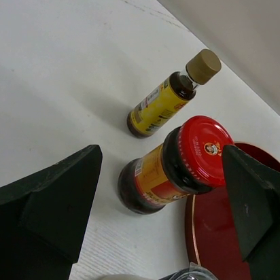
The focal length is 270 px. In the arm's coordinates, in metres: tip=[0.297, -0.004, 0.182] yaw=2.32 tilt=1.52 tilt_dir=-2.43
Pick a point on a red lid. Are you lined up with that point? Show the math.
Red lid: at (205, 150)
Going straight down, the gripper lands at: (62, 219)
Offset right in the picture ≈ 0.069 m
Offset up in the picture ≈ 0.039 m
Picture right, in the arm's axes = (cos(yaw), sin(yaw)) = (cos(2.32), sin(2.32)) = (-0.681, 0.732)
Picture up, in the arm's axes = (-sin(yaw), cos(yaw)) = (-0.732, -0.681)
Move = offset right * picture right + offset up * picture up = 0.069 * (-0.681, 0.732) + 0.039 * (-0.732, -0.681) = (-0.076, 0.024) m
Target = tip + move = (0.297, -0.004) + (-0.076, 0.024) = (0.221, 0.020) m
Distance to move = sqrt((-0.076)^2 + 0.024^2) = 0.080 m
Lined up (within 0.02 m)? 0.080 >= 0.02, so no
